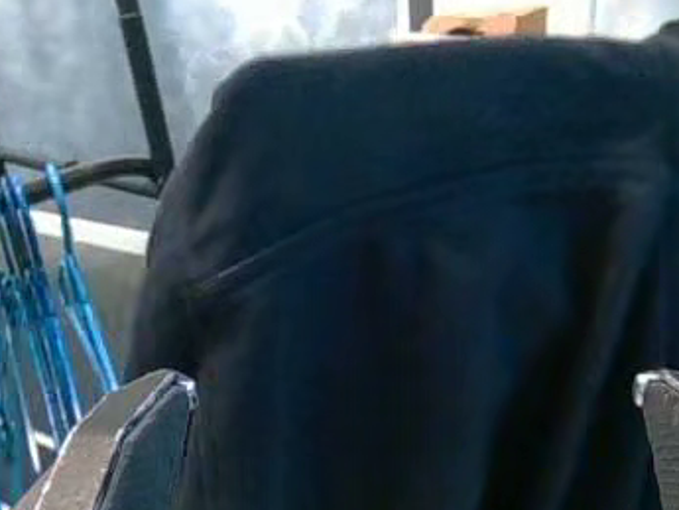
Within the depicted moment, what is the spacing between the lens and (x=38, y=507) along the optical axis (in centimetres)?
7.6

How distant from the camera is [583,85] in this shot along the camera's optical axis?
203 mm

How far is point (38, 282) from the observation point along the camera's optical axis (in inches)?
20.47

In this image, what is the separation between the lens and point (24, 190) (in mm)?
522

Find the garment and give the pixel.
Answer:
[504,321]

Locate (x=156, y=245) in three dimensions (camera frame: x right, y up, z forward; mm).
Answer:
(-44, 2, 194)

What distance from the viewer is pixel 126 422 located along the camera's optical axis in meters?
0.09

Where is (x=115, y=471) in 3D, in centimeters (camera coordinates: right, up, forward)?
(-2.3, -2.2, 8.0)

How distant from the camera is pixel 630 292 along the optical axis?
0.682 feet

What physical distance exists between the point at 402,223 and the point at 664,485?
0.337 ft

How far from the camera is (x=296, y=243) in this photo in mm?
186

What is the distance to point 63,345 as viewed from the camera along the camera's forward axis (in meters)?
0.52
